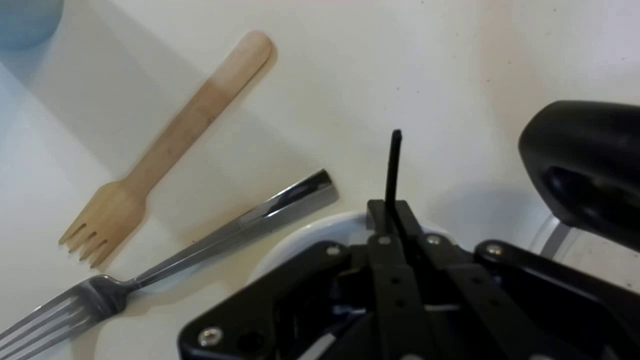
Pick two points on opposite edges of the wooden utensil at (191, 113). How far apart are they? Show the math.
Actual size ≈ 15.2 cm
Edge pixels: (81, 254), (256, 31)
Size in the image = sqrt((256 - 81)^2 + (254 - 31)^2) = 283 px
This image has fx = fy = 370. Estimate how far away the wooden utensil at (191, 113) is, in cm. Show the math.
Depth = focal length * actual size / size in the image = 370 * 15.2 / 283 = 19.9 cm
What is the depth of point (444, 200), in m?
0.204
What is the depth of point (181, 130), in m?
0.190
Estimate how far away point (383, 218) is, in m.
0.148
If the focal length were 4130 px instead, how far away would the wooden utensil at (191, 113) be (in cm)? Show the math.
Depth = focal length * actual size / size in the image = 4130 * 15.2 / 283 = 221.8 cm
